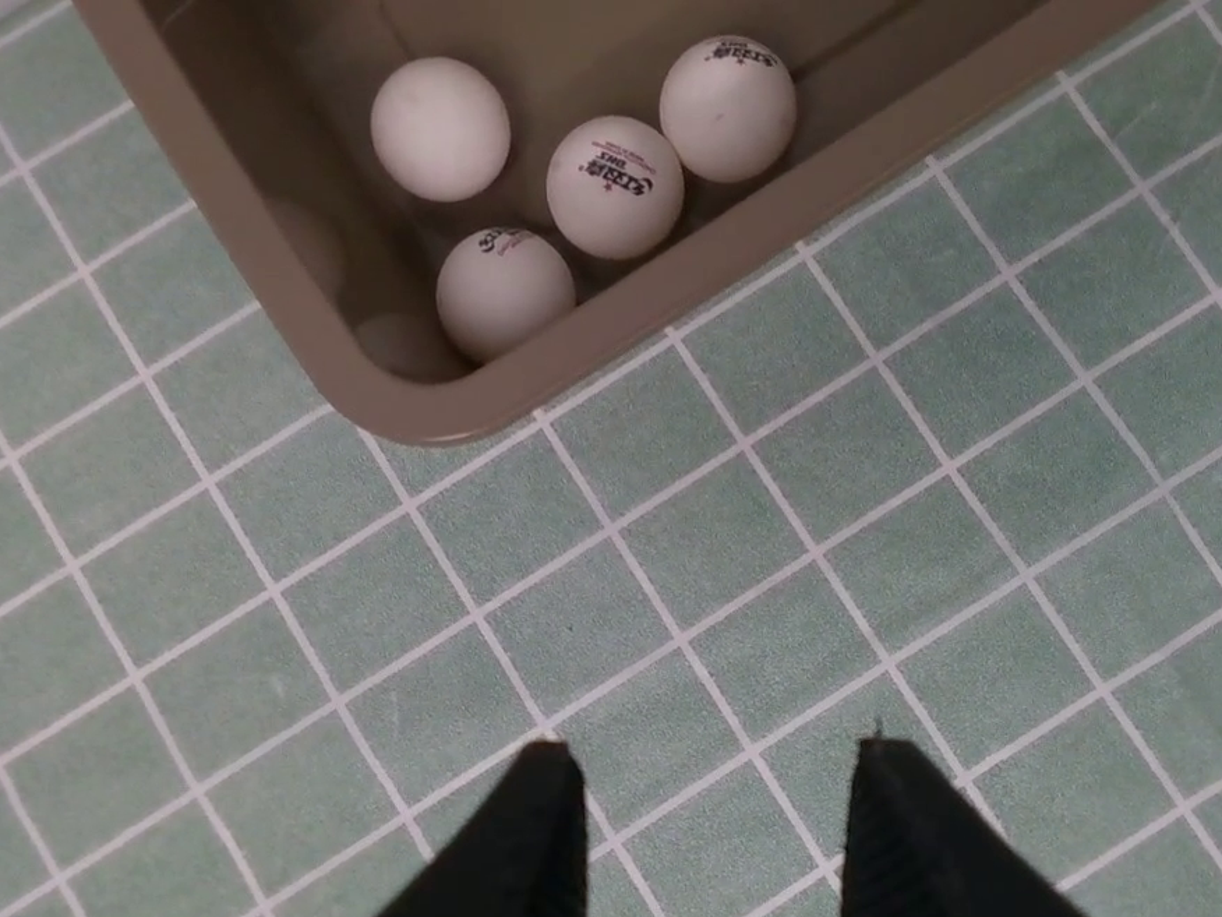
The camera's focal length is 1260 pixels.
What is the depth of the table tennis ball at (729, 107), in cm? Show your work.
True size ~ 3.8 cm
Edges: (672, 144), (787, 71)
Apparent size = sqrt((787 - 672)**2 + (144 - 71)**2) = 136 px
Depth = focal length * true size / apparent size = 1260 * 3.8 / 136 = 35.2 cm
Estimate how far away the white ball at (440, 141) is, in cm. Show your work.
True size ~ 4.0 cm
Edges: (440, 57), (440, 201)
Apparent size = 201 - 57 = 144 px
Depth = focal length * true size / apparent size = 1260 * 4.0 / 144 = 35.0 cm
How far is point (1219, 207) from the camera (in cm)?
38.3
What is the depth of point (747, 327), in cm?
38.4
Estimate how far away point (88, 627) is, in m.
0.380
